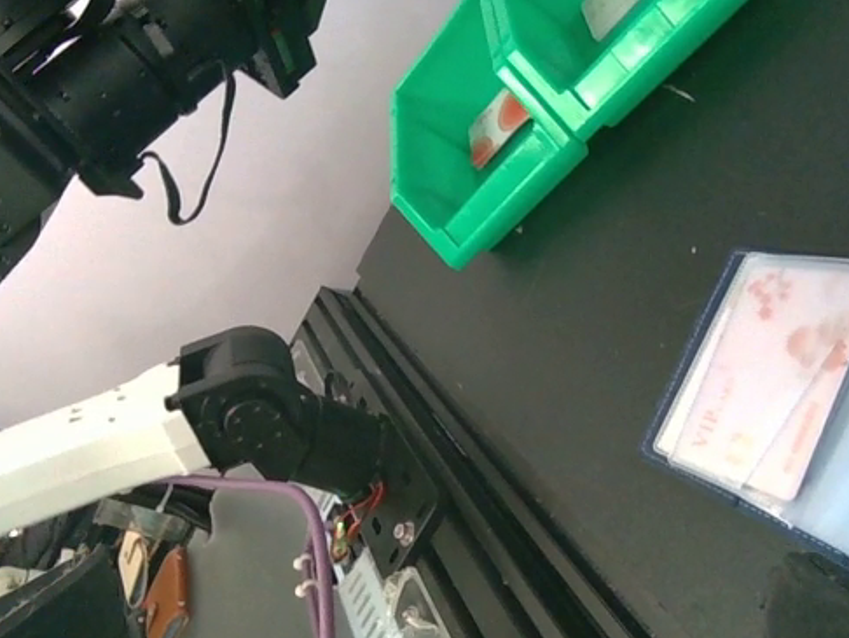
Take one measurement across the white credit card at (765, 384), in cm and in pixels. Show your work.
Physical size ≈ 9.4 cm
Edge pixels: (724, 485), (817, 260)
Size in pixels = √((817 − 724)² + (485 − 260)²) = 243 px
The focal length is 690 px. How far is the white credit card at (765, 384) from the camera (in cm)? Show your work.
Distance = focal length × physical size / size in pixels = 690 × 9.4 / 243 = 26.7 cm
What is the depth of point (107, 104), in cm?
32.7
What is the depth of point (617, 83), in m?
0.38
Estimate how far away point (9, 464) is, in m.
0.40
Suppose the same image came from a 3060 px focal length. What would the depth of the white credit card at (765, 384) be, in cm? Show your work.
Distance = focal length × physical size / size in pixels = 3060 × 9.4 / 243 = 118.4 cm
